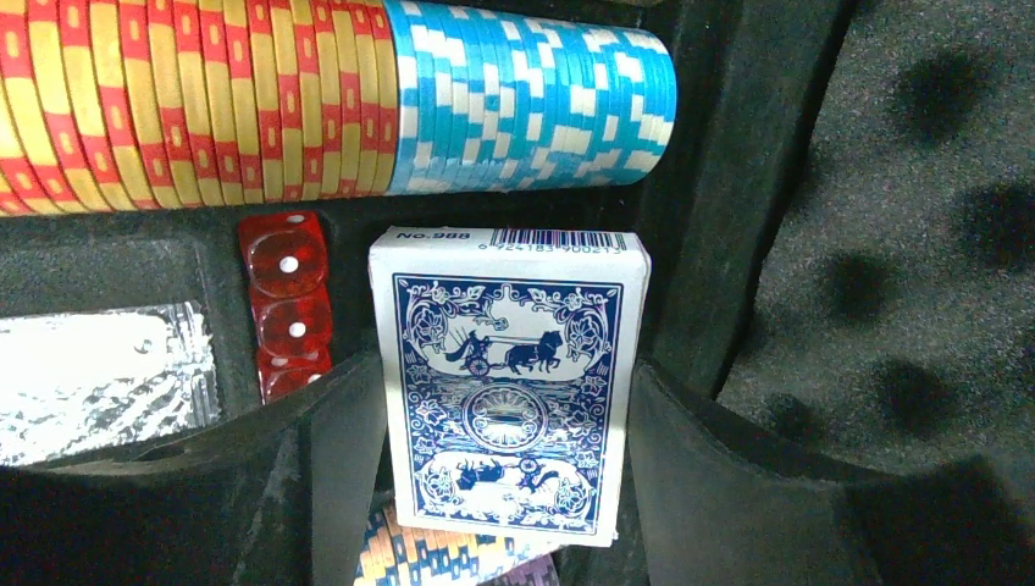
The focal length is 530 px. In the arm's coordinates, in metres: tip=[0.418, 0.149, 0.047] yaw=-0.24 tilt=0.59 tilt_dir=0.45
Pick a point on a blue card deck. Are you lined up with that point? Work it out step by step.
Blue card deck: pixel (508, 377)
Going straight down, the gripper lands at: (506, 357)
Gap right in the picture ≈ -0.006 m
Gap up in the picture ≈ 0.004 m
Picture right, in the arm's axes = (cos(yaw), sin(yaw)) = (cos(-0.24), sin(-0.24)) = (0.971, -0.238)
Picture up, in the arm's axes = (-sin(yaw), cos(yaw)) = (0.238, 0.971)
Move = gap right * picture right + gap up * picture up = -0.006 * (0.971, -0.238) + 0.004 * (0.238, 0.971) = (-0.005, 0.005) m
Goal = tip + move = (0.418, 0.149) + (-0.005, 0.005) = (0.413, 0.154) m
Distance to move = sqrt((-0.005)^2 + 0.005^2) = 0.007 m
Lined up (within 0.02 m)? 0.007 < 0.02, so yes
